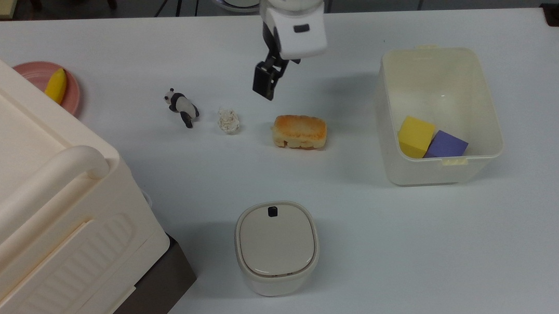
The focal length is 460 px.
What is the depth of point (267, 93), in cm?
74.9
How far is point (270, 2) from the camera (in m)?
0.611
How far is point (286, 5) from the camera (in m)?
0.603
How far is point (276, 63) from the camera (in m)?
0.720
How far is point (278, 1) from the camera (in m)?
0.601
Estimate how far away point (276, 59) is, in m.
0.715
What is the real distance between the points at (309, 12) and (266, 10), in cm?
6.1
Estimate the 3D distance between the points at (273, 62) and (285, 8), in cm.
12.1
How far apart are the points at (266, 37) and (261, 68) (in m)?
0.045
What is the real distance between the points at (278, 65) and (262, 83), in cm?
3.7
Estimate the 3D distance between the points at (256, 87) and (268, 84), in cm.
2.8
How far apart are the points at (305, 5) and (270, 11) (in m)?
0.049
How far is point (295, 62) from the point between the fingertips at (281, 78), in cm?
4.3
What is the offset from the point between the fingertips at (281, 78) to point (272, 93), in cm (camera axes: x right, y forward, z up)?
-1.5, -3.9, -3.5
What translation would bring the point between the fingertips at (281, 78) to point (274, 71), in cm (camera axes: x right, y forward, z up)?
-1.1, -7.1, -0.6
